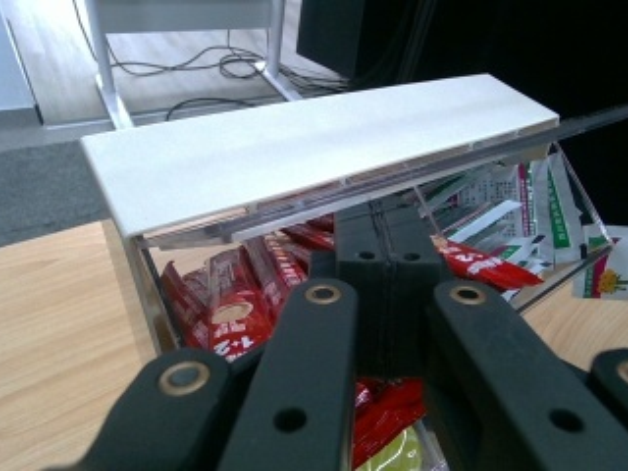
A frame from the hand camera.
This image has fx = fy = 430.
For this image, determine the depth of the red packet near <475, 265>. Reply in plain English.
6.6in, roughly.
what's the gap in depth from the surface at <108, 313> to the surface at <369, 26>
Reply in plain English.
Approximately 51.4in.
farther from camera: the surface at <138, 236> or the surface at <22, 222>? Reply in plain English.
The farther one is the surface at <22, 222>.
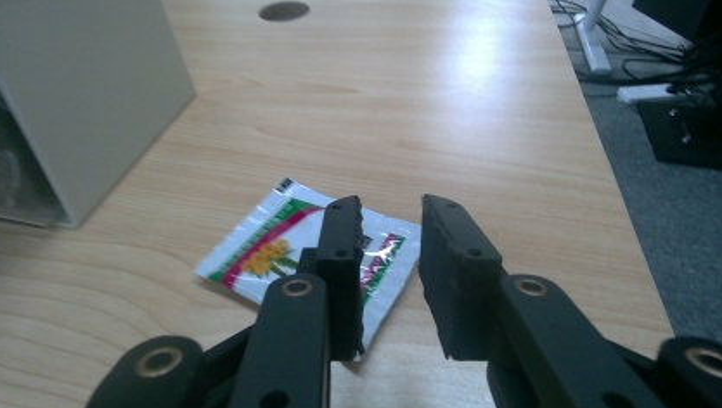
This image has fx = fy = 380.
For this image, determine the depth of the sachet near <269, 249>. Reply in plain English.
6.6in, roughly.
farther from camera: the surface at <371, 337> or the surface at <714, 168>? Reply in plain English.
The farther one is the surface at <714, 168>.
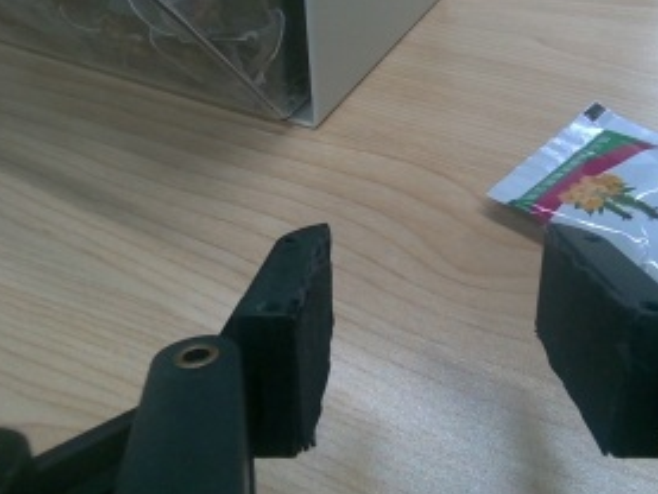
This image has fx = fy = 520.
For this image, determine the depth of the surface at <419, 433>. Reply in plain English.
4.9in, roughly.
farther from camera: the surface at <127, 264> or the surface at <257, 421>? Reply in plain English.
The farther one is the surface at <127, 264>.
